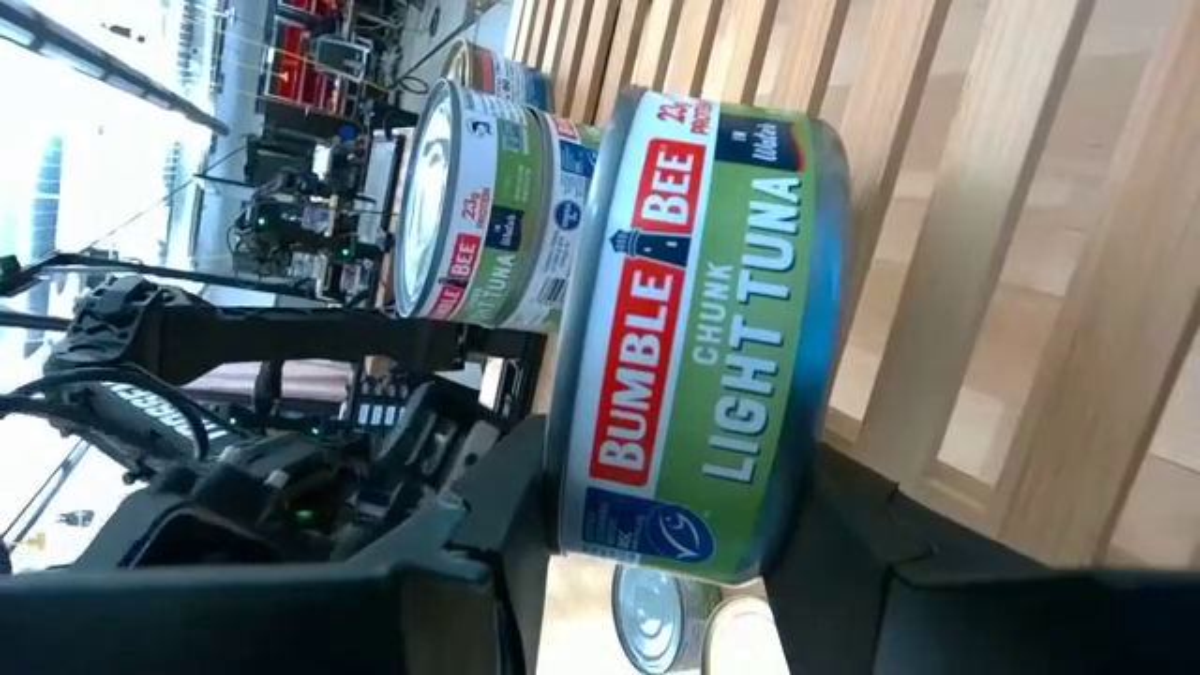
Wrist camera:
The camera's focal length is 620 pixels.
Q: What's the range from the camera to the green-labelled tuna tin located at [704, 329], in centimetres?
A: Close to 7.5 centimetres.
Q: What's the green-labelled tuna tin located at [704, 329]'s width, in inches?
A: Something like 1.4 inches.
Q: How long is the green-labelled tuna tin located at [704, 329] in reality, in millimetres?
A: I'd say 67 millimetres.
